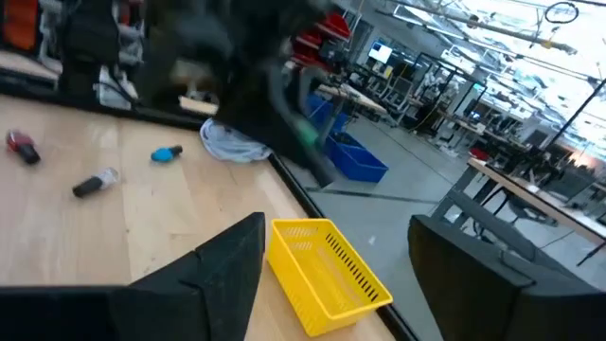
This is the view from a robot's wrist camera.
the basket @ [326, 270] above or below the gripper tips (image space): below
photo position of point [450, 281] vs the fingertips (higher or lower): lower
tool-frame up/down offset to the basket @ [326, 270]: down 23.7 centimetres
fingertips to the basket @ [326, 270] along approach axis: 27.5 centimetres
